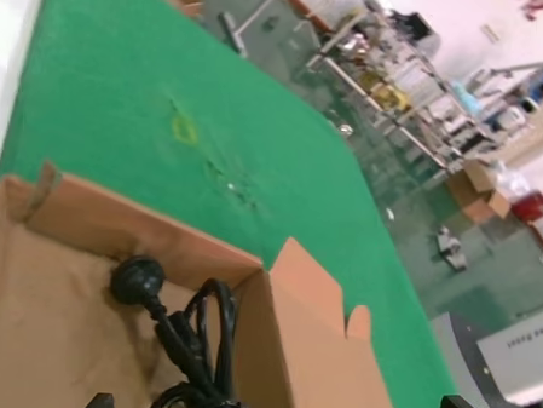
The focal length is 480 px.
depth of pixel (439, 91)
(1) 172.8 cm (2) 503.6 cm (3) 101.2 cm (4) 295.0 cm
2
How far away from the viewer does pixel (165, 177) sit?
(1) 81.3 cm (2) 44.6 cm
2
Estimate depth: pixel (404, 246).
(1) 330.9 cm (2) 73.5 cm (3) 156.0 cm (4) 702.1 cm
1
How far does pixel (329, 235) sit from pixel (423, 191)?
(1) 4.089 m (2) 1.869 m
1
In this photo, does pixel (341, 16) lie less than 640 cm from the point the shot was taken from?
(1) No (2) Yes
2
